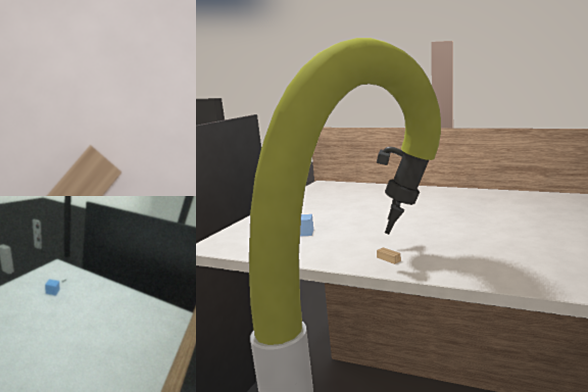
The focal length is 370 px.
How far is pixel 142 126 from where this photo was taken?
223 mm

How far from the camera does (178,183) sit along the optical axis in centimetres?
21.4

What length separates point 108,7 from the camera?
243 mm

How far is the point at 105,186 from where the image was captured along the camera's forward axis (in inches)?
7.77
